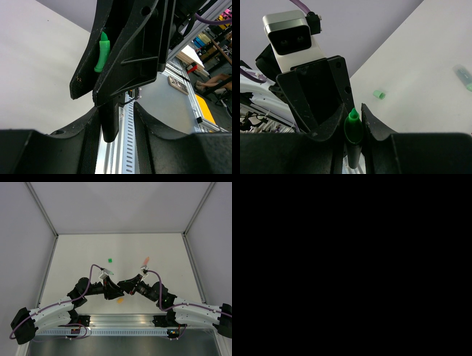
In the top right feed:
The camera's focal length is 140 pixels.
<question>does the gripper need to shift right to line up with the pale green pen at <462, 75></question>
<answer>yes</answer>
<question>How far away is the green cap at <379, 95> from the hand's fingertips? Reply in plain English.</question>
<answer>Around 35.5 cm to the green cap at <379, 95>.</answer>
